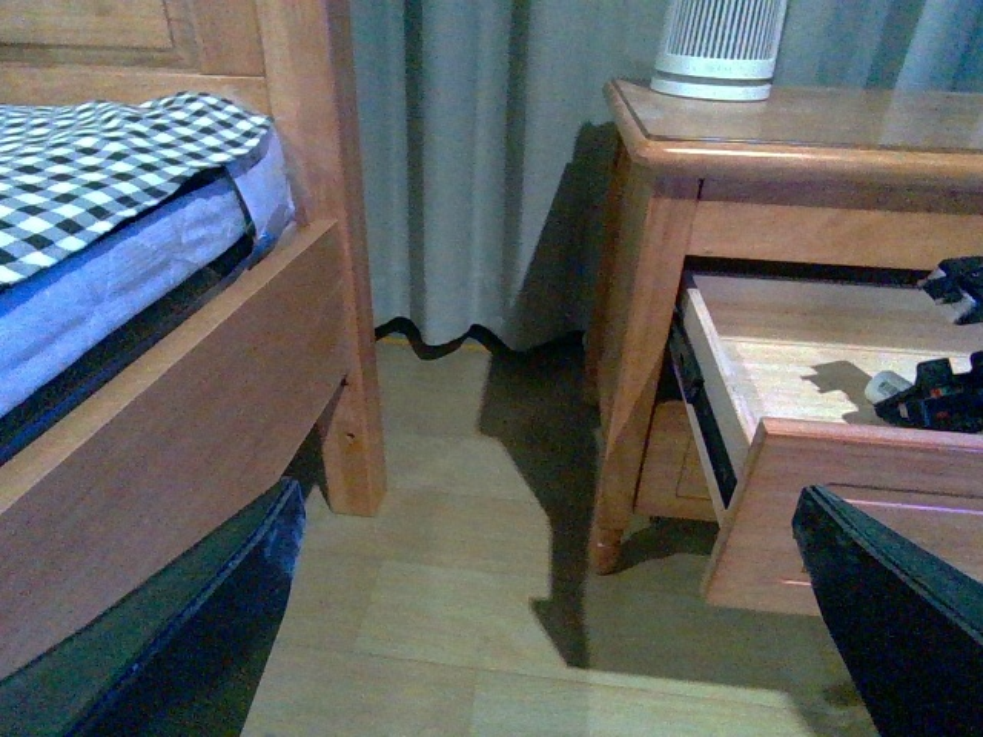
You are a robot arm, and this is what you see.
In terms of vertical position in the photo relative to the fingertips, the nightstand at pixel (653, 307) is further up.
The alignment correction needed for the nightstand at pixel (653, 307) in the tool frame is 13 cm right and 14 cm down.
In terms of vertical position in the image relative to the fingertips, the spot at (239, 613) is further down.
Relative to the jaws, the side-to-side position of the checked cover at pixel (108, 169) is 23 cm left.
